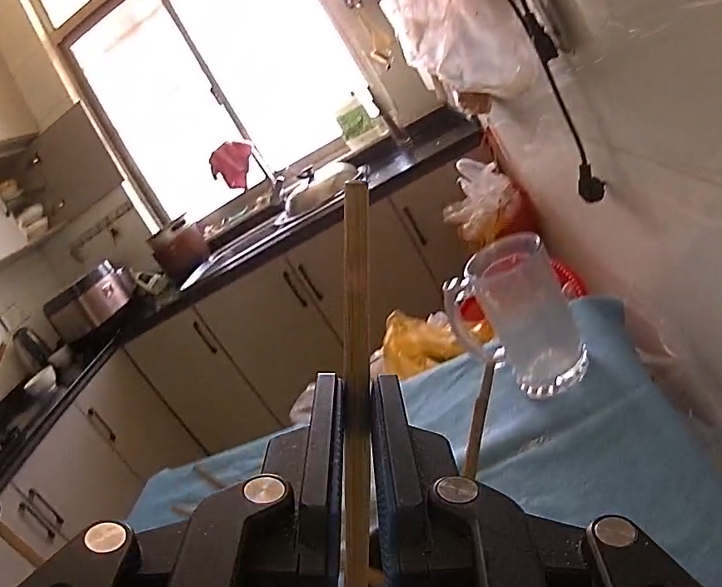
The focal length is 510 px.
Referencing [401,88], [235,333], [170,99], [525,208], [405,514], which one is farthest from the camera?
[170,99]

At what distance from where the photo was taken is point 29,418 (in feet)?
4.200

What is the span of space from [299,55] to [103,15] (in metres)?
0.953

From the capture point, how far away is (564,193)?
87.5cm

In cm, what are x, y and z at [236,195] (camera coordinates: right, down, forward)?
(-54.0, -42.4, 215.2)

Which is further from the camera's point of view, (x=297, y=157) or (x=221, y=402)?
(x=297, y=157)

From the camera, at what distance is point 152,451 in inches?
63.90

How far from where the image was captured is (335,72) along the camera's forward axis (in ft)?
6.299

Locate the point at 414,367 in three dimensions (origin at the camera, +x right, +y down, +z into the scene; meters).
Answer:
(0.097, 0.136, 0.925)

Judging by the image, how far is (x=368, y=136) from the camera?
1960mm

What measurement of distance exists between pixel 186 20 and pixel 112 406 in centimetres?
157.7

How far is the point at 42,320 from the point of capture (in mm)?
2026

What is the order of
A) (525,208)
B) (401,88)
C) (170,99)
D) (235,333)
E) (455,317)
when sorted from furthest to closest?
(170,99), (401,88), (235,333), (525,208), (455,317)

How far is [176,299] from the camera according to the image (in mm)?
1655

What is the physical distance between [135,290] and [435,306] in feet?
4.213

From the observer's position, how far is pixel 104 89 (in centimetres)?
198.1

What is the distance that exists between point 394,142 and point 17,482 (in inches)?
67.81

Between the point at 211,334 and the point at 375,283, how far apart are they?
1.917ft

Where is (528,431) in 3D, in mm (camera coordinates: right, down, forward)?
(160, 134, 462)

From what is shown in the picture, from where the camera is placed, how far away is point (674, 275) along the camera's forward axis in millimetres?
528

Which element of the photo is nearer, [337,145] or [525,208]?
[525,208]

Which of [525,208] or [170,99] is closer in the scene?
[525,208]

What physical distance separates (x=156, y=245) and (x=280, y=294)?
665mm
